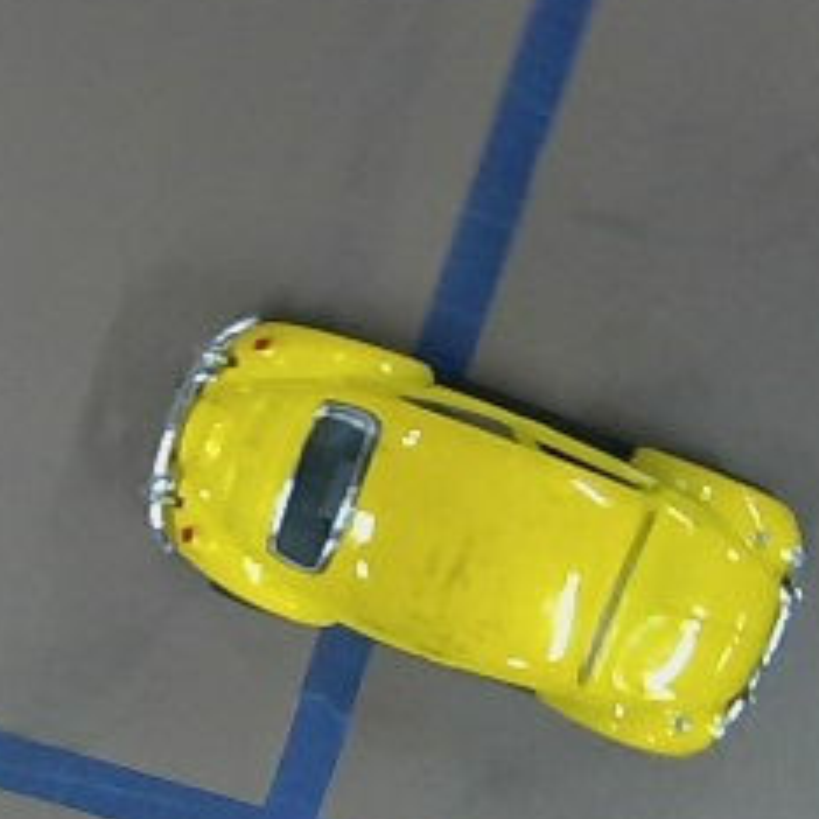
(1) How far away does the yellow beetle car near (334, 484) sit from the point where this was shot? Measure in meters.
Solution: 0.249 meters
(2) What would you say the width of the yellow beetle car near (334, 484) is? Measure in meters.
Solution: 0.040 meters
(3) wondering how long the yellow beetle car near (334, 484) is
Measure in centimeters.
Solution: 10.4 centimeters
